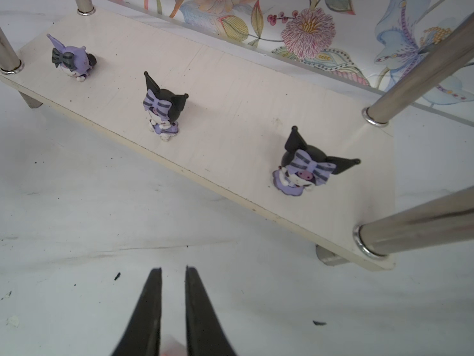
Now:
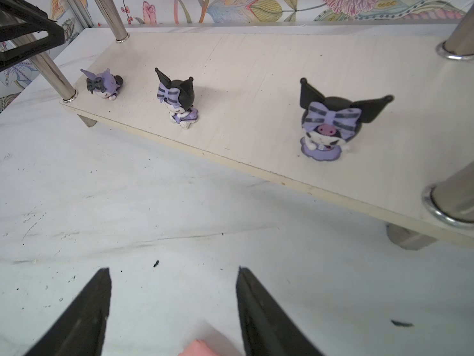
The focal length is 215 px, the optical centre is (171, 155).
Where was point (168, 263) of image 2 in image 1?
[130, 275]
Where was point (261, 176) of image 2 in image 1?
[235, 199]
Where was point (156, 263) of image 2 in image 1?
[117, 276]
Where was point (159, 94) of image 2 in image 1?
[146, 101]
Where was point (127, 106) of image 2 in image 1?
[94, 99]
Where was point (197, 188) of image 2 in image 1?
[164, 198]
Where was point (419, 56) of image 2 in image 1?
[352, 116]
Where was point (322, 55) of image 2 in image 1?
[288, 94]
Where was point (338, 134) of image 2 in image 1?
[313, 180]
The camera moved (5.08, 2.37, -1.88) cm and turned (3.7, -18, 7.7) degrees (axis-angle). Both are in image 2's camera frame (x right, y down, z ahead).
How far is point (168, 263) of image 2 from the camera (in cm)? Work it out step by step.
Same point in image 1: (130, 275)
Lens distortion: small, but non-square pixels can throw off triangulation
Depth: about 24.8 cm
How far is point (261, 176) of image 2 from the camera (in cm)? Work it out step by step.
Same point in image 1: (235, 199)
Lens distortion: small
Without the rotation = (235, 199) rotated by (-3.7, 18, -7.7) degrees = (329, 207)
Disparity in x = 329 - 261 = 68 px
Pixels from centre = 329 - 171 = 158 px
Depth = (focal length * move right - pixels from centre * move ahead) / disparity = (215 * 5.08 - 158 * (-1.88)) / 68 = (1092.2 - (-297.04)) / 68 = 1389.24 / 68 = 20.4 cm
